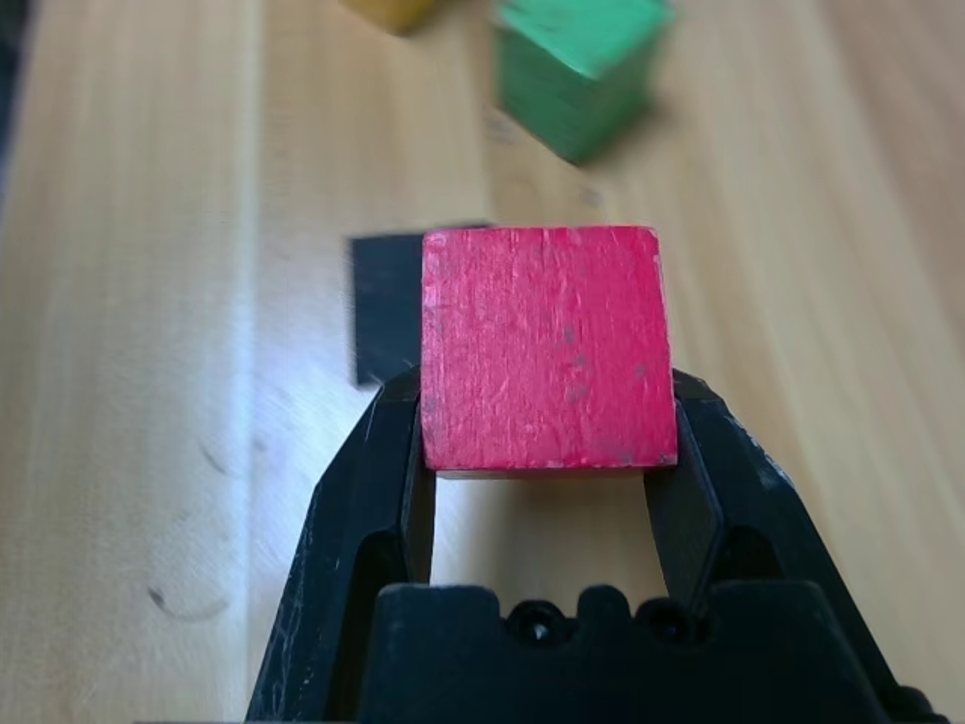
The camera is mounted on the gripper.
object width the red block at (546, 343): 4 cm
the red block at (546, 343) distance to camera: 10 cm
